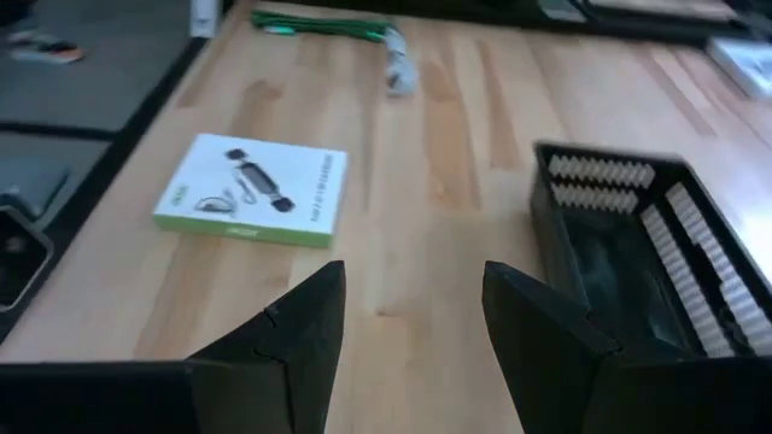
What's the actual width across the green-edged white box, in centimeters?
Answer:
I'd say 11.6 centimeters.
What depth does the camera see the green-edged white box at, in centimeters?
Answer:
Its depth is about 27.0 centimeters.
